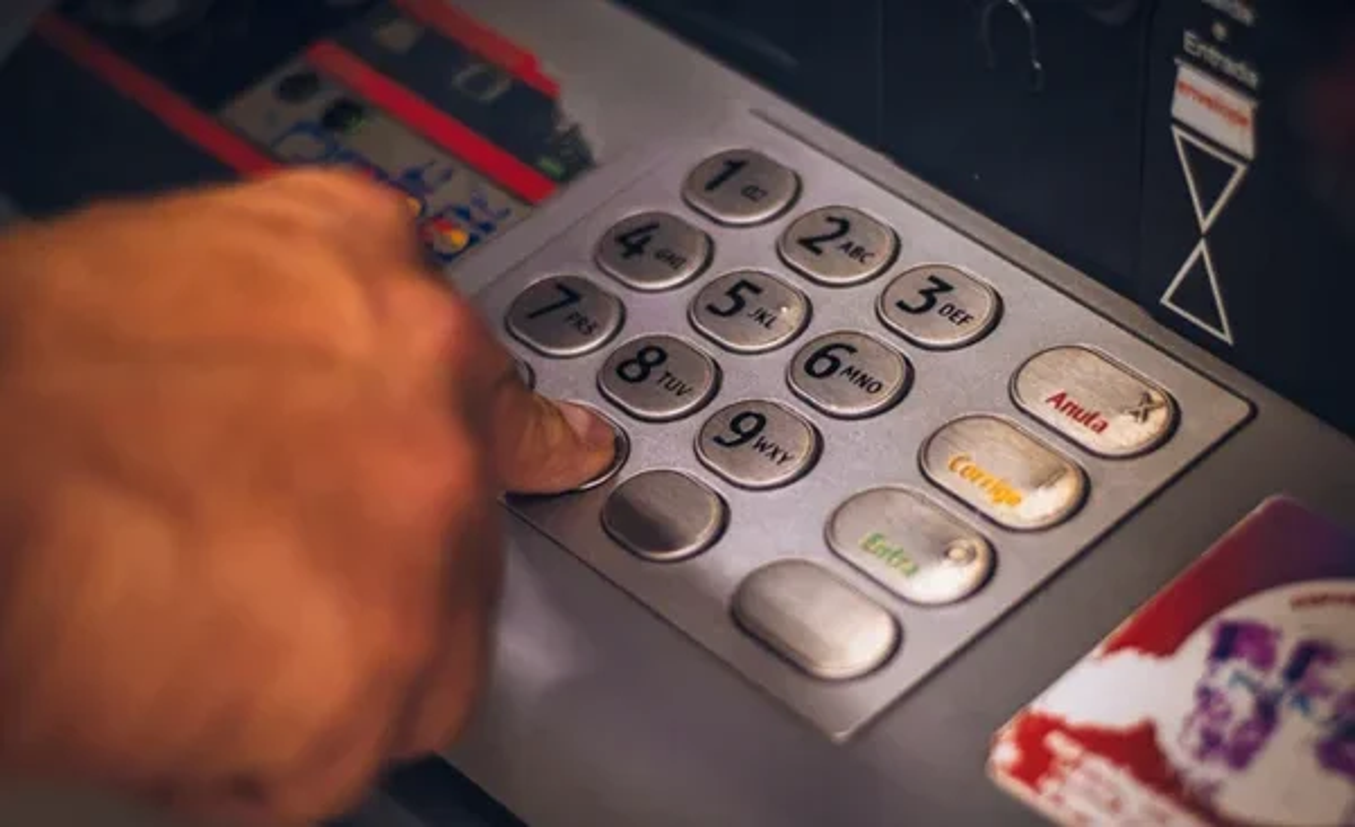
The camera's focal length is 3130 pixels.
| longest side of the number key at (850, 376) | 1.4 centimetres |
